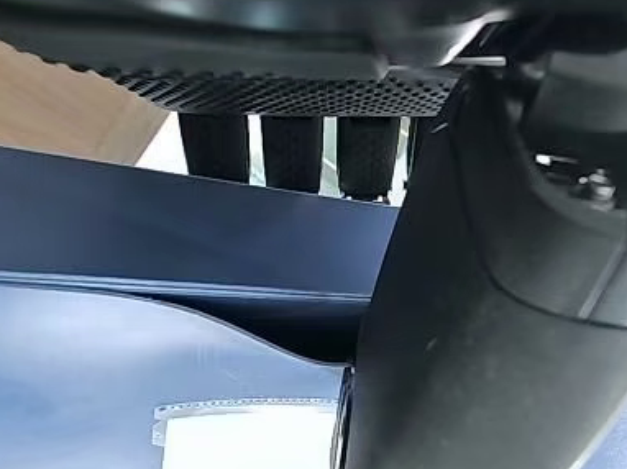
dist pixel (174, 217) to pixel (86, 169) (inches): 1.0
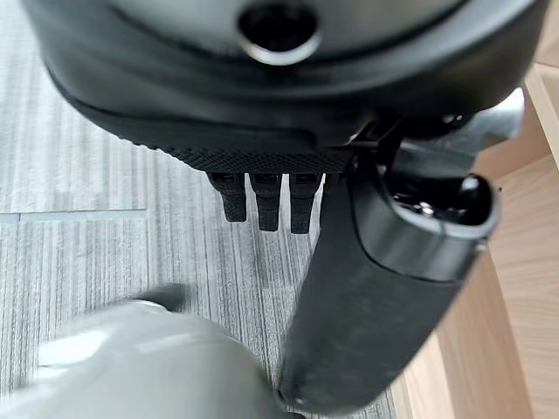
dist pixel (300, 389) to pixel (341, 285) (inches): 1.7
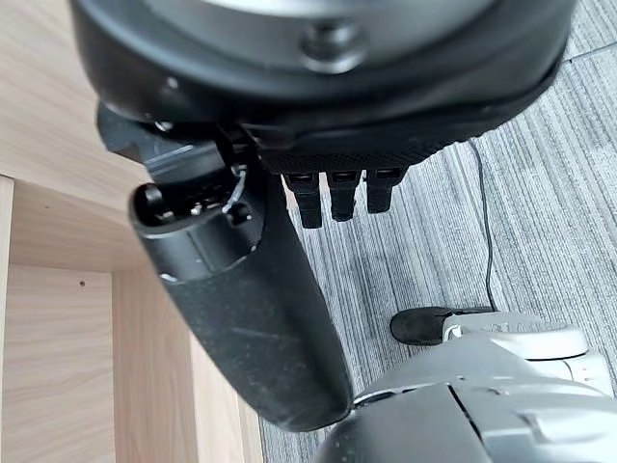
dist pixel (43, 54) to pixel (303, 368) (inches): 12.2
